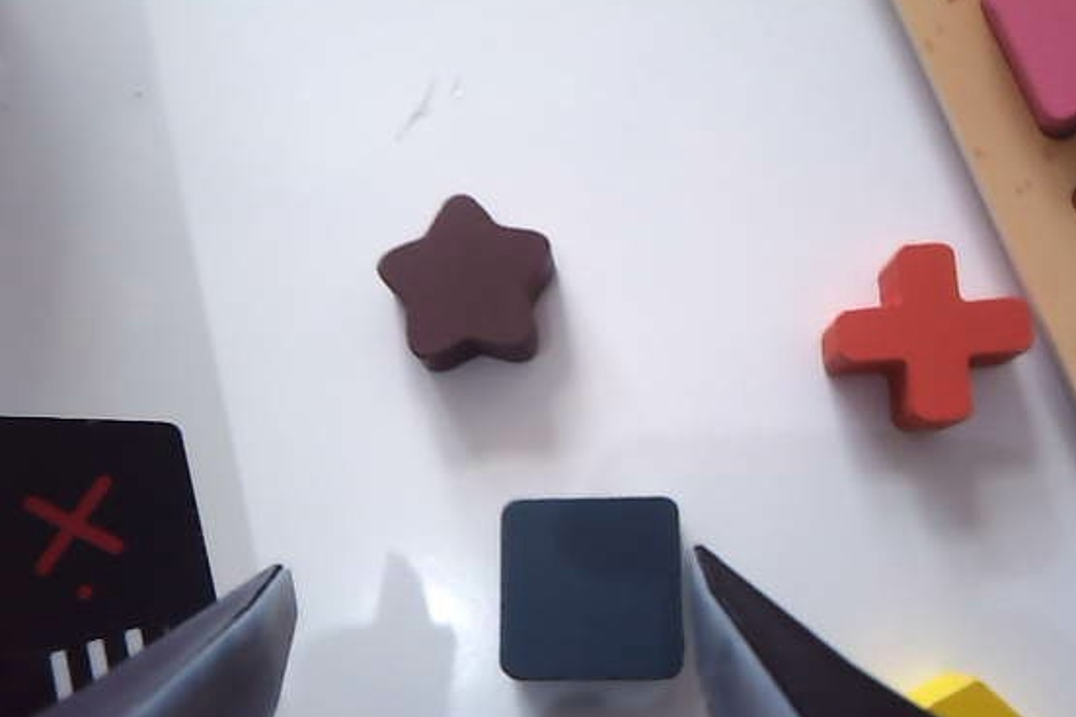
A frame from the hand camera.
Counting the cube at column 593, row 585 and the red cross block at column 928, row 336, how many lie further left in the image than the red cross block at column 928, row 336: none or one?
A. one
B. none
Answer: A
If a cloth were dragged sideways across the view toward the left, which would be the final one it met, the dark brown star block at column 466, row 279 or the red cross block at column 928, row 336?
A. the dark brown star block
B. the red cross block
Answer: A
